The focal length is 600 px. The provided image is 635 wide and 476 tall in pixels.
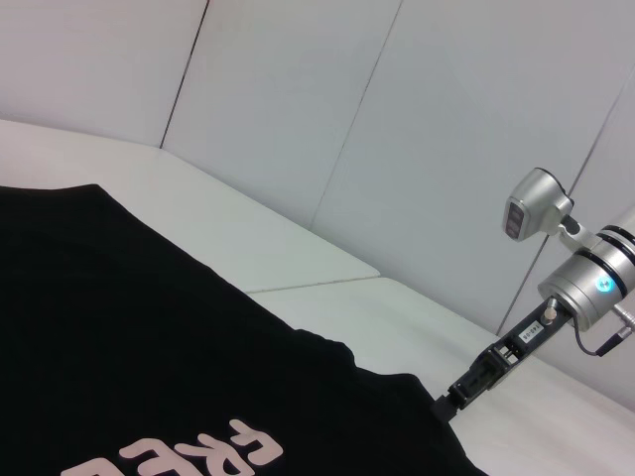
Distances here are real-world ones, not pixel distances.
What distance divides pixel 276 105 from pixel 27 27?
1.367 ft

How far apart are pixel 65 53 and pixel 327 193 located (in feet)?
1.628

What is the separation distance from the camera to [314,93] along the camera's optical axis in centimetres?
106.1

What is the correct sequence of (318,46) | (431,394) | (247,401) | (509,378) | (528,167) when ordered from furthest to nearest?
(318,46)
(528,167)
(509,378)
(431,394)
(247,401)

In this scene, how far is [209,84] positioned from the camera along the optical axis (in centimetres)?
117.0

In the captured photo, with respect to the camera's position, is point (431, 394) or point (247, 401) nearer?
point (247, 401)

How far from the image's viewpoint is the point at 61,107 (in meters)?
1.053

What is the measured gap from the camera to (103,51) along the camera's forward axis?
1060mm

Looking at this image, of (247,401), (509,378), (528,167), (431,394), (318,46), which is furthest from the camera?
(318,46)

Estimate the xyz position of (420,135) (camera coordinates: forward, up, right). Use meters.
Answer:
(0.969, 0.171, 0.175)

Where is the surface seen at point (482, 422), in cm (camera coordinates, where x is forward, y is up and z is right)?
(59.8, -17.8, 16.9)

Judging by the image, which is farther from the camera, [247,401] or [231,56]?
[231,56]

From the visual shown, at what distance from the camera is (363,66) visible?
1.012m

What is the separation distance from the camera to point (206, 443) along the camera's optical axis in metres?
0.398

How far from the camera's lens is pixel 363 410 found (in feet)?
1.678

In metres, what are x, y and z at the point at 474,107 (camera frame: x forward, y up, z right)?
(0.924, 0.205, 0.249)

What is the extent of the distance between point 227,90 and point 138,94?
16.7 cm

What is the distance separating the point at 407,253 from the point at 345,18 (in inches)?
16.13

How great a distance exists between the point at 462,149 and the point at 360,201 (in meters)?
0.191

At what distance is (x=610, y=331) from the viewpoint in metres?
0.845

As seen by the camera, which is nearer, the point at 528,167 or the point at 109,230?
the point at 109,230

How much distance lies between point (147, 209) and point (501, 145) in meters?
0.523

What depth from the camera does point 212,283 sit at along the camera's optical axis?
65.8 cm
